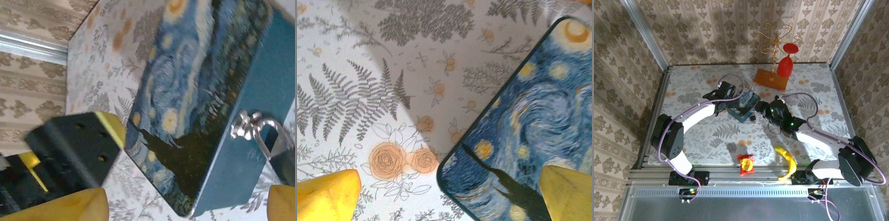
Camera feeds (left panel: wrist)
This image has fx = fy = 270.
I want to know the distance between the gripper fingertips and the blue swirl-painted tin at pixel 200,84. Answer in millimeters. Straight-line range from the fingertips to the blue swirl-painted tin at pixel 200,84: 132 mm.
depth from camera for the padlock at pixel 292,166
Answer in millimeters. The padlock at pixel 292,166 is at a depth of 209 mm.
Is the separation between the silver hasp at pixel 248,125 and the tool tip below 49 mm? no
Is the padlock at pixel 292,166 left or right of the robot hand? Compared with the jaws, the padlock at pixel 292,166 is off to the right.
